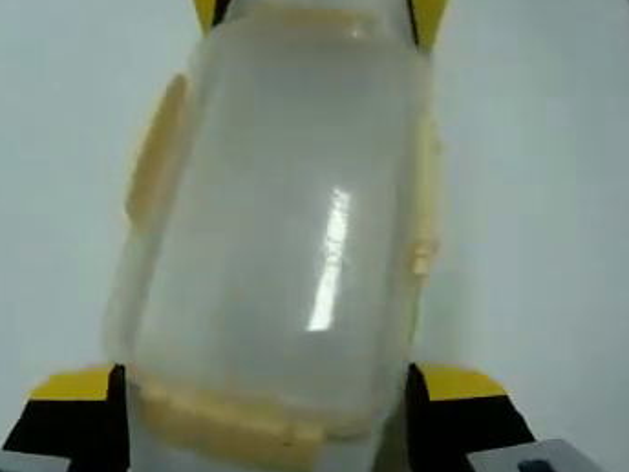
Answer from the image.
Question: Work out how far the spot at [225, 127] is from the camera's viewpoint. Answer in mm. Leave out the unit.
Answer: 162

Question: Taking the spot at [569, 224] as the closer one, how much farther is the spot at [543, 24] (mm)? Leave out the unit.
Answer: 40

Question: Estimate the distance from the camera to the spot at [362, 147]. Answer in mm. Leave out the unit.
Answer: 159

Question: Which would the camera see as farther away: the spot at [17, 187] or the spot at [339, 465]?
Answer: spot at [17, 187]

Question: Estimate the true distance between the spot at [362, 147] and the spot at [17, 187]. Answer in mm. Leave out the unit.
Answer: 171

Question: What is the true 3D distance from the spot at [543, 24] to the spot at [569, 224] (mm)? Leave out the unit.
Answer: 135

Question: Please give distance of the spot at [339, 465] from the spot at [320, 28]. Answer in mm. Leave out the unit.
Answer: 198

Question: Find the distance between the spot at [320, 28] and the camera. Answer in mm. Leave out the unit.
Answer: 181

